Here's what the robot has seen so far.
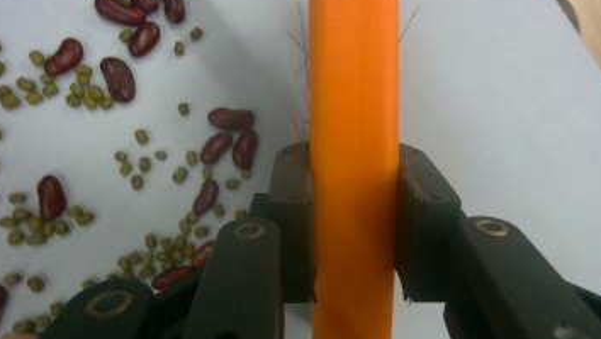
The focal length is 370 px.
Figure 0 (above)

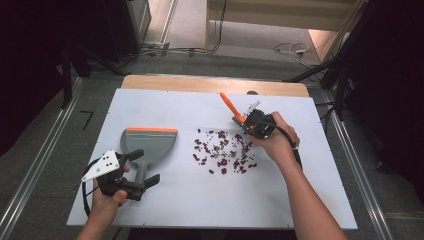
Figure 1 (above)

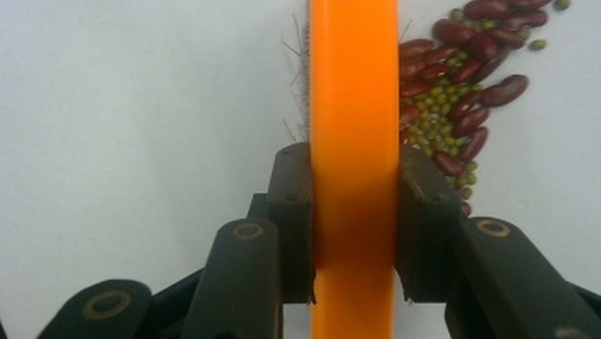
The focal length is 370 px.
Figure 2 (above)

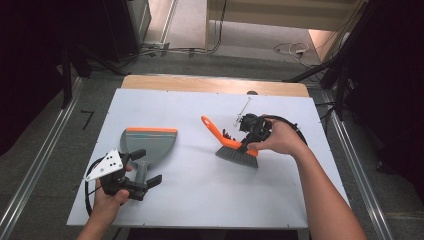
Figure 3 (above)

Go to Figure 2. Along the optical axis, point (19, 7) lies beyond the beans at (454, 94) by 4.2 cm.
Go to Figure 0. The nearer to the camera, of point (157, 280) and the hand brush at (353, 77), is the hand brush at (353, 77).
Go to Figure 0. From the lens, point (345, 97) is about 7.8 cm away.
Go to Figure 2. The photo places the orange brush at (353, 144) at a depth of 8.7 cm.
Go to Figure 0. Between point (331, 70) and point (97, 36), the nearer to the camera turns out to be point (331, 70).
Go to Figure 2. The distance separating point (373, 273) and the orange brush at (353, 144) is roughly 3.2 cm.
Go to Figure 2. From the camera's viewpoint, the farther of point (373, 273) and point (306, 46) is point (306, 46).
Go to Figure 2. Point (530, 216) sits 14.4 cm from the camera.
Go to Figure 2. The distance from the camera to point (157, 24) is 17.2 cm.
